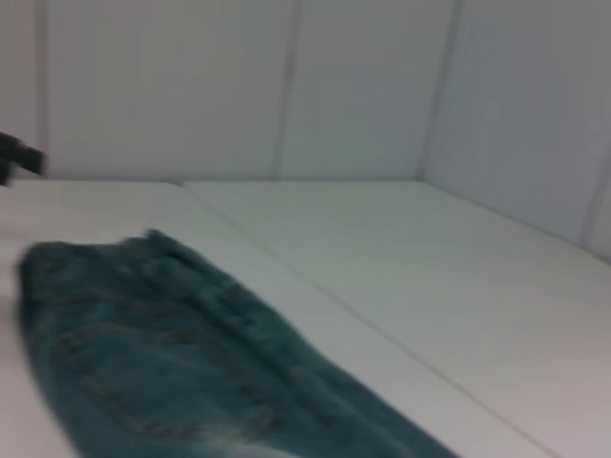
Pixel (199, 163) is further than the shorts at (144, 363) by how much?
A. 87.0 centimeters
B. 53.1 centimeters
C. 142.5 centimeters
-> B.
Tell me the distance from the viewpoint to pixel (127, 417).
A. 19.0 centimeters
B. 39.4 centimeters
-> B.
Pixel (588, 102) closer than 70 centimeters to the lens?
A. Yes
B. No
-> B.
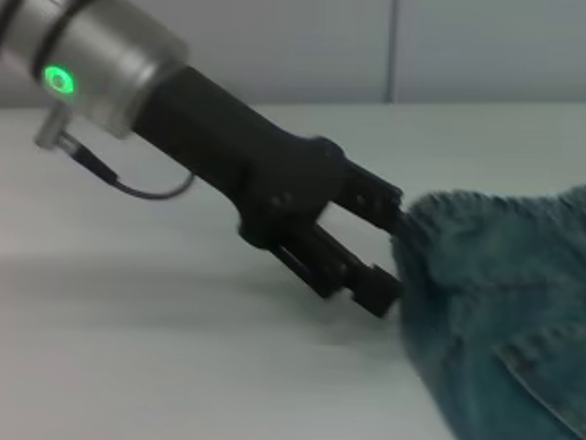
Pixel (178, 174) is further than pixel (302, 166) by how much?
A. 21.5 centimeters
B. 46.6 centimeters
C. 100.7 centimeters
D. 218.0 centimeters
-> A.
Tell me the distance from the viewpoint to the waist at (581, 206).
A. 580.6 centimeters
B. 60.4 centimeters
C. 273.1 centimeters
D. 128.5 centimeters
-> B.
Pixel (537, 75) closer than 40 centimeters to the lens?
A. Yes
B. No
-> B.
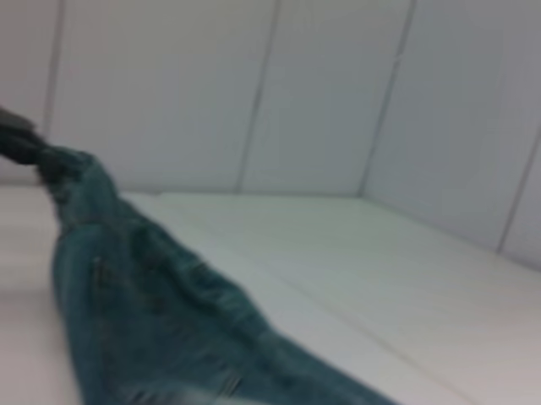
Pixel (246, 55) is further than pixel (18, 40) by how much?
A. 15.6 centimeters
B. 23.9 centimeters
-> B.
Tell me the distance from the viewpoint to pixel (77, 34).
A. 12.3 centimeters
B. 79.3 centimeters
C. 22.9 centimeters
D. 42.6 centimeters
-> B.
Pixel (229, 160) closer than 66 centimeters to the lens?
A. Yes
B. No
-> B.
